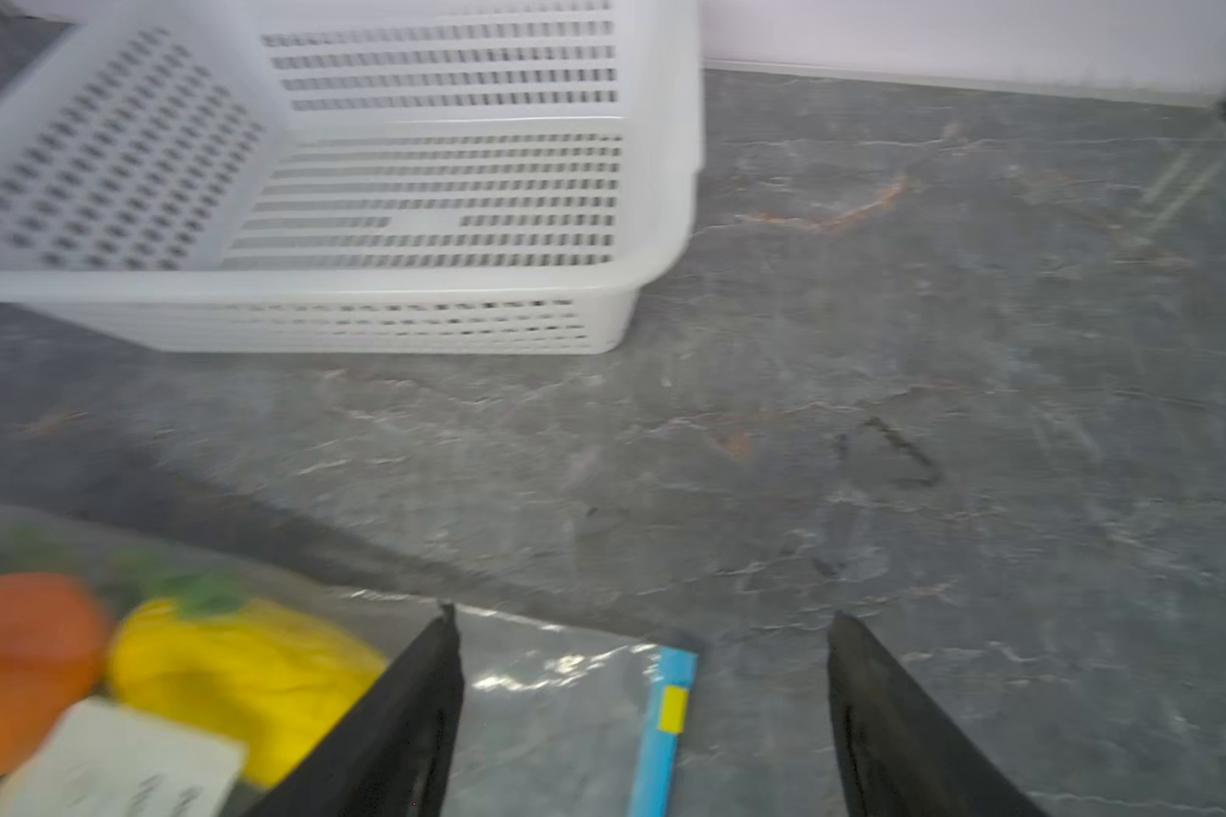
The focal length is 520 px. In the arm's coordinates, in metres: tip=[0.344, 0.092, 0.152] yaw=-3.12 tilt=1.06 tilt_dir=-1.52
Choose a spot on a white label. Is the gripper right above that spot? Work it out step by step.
White label: pixel (124, 771)
Where the gripper would land: (659, 687)
Offset right in the picture: about -0.160 m
Offset up in the picture: about -0.021 m
Picture right, in the arm's axes = (cos(yaw), sin(yaw)) = (cos(-3.12), sin(-3.12)) = (-1.000, -0.022)
Picture up, in the arm's axes = (-sin(yaw), cos(yaw)) = (0.022, -1.000)
Move = offset right * picture right + offset up * picture up = -0.160 * (-1.000, -0.022) + (-0.021) * (0.022, -1.000) = (0.160, 0.025) m
New position = tip + move = (0.344, 0.092) + (0.160, 0.025) = (0.504, 0.117) m
Distance to move = sqrt(0.160^2 + 0.025^2) = 0.162 m
Lined up (within 0.02 m)? 0.162 >= 0.02, so no
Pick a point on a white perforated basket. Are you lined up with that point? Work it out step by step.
White perforated basket: pixel (383, 150)
Where the gripper would land: (659, 687)
Offset right in the picture: about -0.195 m
Offset up in the picture: about 0.319 m
Picture right, in the arm's axes = (cos(yaw), sin(yaw)) = (cos(-3.12), sin(-3.12)) = (-1.000, -0.022)
Picture up, in the arm's axes = (-sin(yaw), cos(yaw)) = (0.022, -1.000)
Move = offset right * picture right + offset up * picture up = -0.195 * (-1.000, -0.022) + 0.319 * (0.022, -1.000) = (0.202, -0.315) m
New position = tip + move = (0.344, 0.092) + (0.202, -0.315) = (0.546, -0.223) m
Distance to move = sqrt(0.202^2 + (-0.315)^2) = 0.374 m
Lined up (within 0.02 m)? 0.374 >= 0.02, so no
